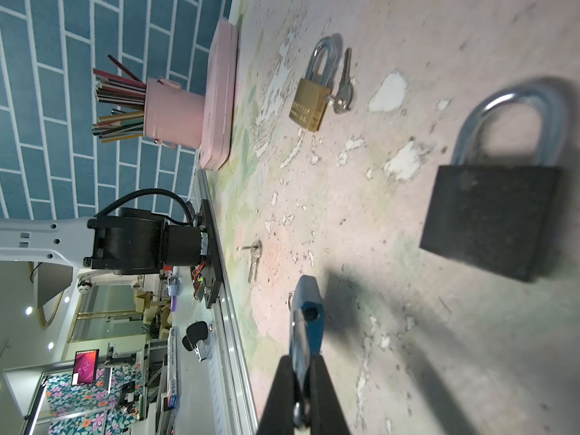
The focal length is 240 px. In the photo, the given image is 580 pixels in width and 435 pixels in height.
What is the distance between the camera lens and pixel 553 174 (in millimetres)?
59

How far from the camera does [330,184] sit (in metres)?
0.153

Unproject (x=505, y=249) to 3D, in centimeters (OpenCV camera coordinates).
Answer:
(5.9, 0.8, 6.4)

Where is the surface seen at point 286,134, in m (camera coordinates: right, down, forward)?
(-0.003, -0.067, 0.216)

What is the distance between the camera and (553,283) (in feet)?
0.206

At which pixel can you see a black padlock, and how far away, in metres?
(494, 218), 0.067 metres

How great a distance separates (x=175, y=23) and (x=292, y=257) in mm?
549

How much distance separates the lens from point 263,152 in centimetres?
25.6

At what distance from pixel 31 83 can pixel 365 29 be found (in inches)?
24.91

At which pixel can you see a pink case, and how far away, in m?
[221,95], 0.369 m

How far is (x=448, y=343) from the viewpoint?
0.084m

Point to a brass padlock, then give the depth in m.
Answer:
(310, 102), 0.166 m

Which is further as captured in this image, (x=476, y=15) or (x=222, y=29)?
(x=222, y=29)

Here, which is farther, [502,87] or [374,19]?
[374,19]

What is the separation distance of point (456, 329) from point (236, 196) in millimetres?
286

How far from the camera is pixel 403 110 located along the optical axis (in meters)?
0.112

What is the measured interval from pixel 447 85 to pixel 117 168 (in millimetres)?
698

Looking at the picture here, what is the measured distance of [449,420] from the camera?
8.0 centimetres

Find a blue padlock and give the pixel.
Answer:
[309, 319]

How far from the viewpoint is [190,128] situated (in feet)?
1.451

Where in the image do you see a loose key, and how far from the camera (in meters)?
[253,256], 0.252 meters

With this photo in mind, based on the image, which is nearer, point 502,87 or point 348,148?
point 502,87
